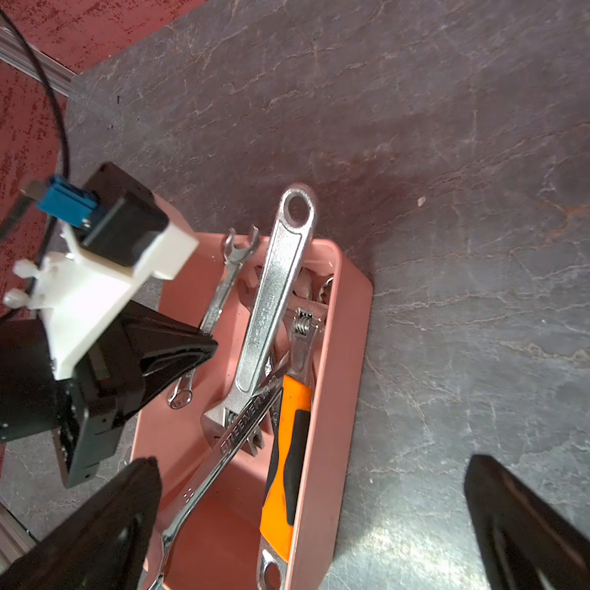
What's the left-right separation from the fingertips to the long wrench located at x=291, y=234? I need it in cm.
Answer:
Lining my fingers up with the long wrench located at x=291, y=234 takes a sideways move of 1.1 cm left.
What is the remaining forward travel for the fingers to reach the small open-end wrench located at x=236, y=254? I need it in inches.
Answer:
In the gripper's forward direction, the gap from the tips to the small open-end wrench located at x=236, y=254 measures 6.1 in.
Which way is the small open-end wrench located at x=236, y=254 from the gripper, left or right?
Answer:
From the hand's current position, the small open-end wrench located at x=236, y=254 is to the left.
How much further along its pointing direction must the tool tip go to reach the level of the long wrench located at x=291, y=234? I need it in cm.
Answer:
To be level with the long wrench located at x=291, y=234, the gripper must still advance 13.4 cm.
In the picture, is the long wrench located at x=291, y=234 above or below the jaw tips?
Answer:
The long wrench located at x=291, y=234 appears above the jaw tips in the picture.
